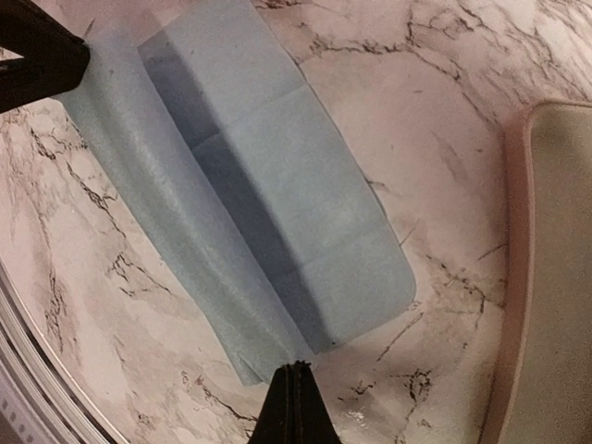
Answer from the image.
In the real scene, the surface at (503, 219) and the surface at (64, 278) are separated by 18 cm, point to point.
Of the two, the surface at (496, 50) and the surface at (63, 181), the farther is the surface at (63, 181).
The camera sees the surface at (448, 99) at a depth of 9 cm.
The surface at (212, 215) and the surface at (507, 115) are 11 cm apart.
